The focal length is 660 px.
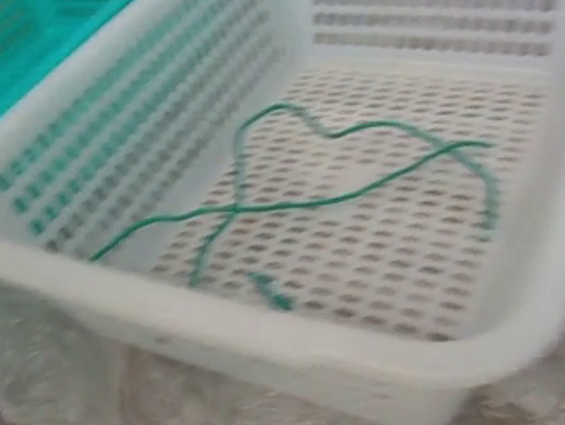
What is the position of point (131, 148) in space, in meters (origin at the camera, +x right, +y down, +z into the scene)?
(-0.086, -0.036, 0.375)

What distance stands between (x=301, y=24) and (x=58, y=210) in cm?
25.0

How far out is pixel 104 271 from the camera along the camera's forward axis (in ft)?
0.74

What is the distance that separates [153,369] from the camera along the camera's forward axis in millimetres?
322

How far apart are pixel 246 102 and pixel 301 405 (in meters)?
0.24

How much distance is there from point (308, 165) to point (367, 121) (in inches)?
2.10

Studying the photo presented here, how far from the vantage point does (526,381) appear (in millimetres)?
281

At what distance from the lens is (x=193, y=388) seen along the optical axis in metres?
0.31

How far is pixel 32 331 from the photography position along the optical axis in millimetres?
357

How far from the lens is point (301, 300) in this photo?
1.083 ft

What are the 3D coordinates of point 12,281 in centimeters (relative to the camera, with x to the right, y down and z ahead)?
(-9.8, 2.5, 23.5)

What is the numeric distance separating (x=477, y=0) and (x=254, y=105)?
160 millimetres

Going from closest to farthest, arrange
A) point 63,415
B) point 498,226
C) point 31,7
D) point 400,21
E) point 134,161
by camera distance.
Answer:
point 63,415
point 498,226
point 134,161
point 400,21
point 31,7

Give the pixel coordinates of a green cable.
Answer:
[312,204]

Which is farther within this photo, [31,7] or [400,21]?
[31,7]

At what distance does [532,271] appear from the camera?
0.646ft

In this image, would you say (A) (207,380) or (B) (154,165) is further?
(B) (154,165)

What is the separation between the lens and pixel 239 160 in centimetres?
43.0
